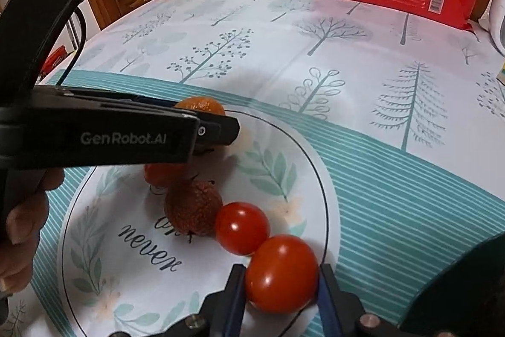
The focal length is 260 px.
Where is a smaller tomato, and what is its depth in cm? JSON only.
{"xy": [242, 228], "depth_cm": 12.1}
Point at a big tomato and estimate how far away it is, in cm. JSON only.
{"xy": [281, 273], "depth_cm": 10.4}
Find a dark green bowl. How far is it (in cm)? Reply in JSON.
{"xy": [472, 264], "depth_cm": 9.8}
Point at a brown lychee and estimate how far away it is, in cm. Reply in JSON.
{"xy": [193, 207], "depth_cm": 12.1}
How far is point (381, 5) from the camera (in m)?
0.32
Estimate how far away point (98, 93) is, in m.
0.12
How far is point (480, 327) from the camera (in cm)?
8.1
